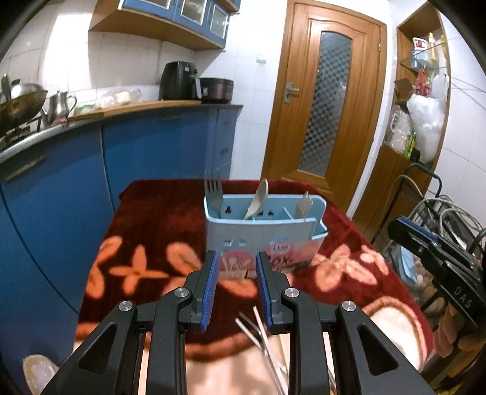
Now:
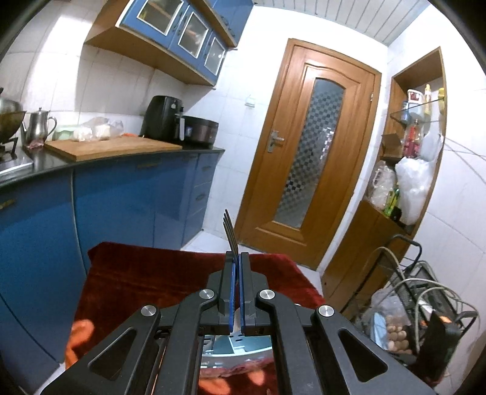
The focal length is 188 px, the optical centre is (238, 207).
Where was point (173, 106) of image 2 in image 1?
[187, 69]
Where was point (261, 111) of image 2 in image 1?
[274, 66]
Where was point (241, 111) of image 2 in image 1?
[253, 68]
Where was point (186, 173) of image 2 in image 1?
[208, 127]
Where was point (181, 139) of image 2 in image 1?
[199, 97]
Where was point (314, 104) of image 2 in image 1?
[323, 55]
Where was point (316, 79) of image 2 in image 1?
[322, 32]
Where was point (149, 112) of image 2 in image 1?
[165, 79]
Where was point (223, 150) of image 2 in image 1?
[242, 106]
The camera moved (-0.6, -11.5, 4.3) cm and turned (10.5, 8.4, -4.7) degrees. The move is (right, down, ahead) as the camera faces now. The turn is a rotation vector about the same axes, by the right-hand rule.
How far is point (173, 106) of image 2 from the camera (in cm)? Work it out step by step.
Same point in image 1: (187, 69)
Lens distortion: too large to triangulate
Depth by eye ≈ 96.1 cm
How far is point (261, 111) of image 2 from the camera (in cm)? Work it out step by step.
Same point in image 1: (274, 66)
Lens distortion: too large to triangulate
Depth by eye ≈ 134.6 cm
